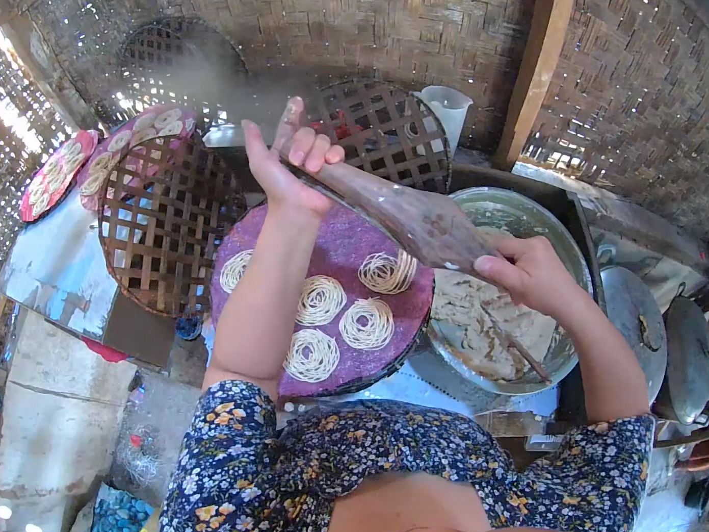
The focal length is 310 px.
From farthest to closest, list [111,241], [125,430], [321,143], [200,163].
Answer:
1. [125,430]
2. [200,163]
3. [111,241]
4. [321,143]

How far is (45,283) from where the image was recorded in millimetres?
444

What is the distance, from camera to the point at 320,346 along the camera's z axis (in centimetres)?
43.4

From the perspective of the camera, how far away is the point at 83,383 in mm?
907

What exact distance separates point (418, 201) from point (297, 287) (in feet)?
0.487

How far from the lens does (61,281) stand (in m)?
0.446

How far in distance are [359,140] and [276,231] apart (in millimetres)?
443

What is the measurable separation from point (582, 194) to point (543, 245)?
0.732m

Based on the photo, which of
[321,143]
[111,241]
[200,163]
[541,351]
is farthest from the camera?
[200,163]

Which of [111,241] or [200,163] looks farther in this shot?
[200,163]

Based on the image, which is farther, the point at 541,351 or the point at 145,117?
the point at 145,117

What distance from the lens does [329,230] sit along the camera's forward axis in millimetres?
520

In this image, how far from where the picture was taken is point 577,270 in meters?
0.554

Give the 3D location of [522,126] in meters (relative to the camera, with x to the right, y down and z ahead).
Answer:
(0.398, -0.315, 0.595)

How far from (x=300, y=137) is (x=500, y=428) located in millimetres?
660

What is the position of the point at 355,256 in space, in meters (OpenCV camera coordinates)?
(0.001, -0.015, 0.506)

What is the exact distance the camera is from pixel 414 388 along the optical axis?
605 millimetres

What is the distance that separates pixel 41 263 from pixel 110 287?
307 millimetres

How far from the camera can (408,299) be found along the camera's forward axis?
466 millimetres

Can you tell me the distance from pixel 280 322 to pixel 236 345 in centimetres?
5.4

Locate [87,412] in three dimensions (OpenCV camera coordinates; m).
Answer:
(-1.143, 0.658, 0.876)

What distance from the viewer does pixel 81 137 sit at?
2.122 ft

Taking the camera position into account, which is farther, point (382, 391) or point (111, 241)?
point (382, 391)
